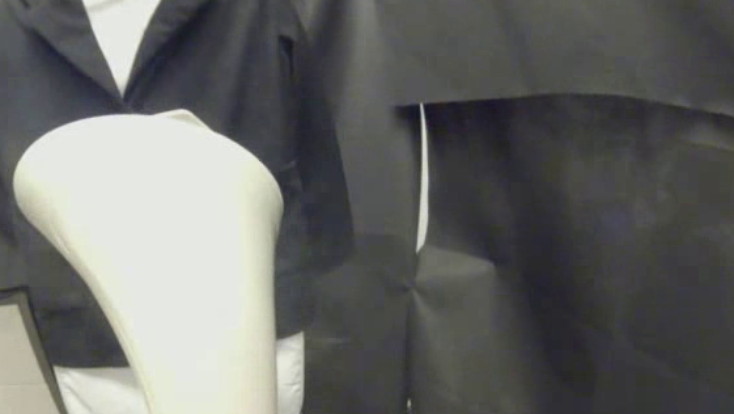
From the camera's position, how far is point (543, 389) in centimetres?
81.6

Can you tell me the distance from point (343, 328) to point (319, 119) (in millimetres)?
762

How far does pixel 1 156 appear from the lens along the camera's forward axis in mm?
362

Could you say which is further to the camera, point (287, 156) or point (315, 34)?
point (315, 34)

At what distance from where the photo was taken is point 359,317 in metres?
1.118

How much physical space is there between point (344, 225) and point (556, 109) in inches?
20.16

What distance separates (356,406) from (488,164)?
2.808 ft

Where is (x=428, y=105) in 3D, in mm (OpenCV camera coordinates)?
(175, -304, 1074)

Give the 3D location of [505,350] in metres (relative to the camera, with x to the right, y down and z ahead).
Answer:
(0.356, 0.362, 0.924)

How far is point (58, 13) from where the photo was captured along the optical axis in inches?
14.32

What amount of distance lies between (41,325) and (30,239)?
4.88 inches

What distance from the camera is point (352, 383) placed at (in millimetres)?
1131

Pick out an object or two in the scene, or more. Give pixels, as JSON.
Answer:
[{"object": "garment steamer", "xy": [178, 329]}]

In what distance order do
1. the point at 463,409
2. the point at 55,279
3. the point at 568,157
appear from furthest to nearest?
the point at 463,409 > the point at 568,157 > the point at 55,279

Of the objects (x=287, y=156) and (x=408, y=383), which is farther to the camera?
(x=408, y=383)

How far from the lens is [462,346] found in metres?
1.005

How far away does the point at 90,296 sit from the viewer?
0.394 meters

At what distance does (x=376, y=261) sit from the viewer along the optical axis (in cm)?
109.9
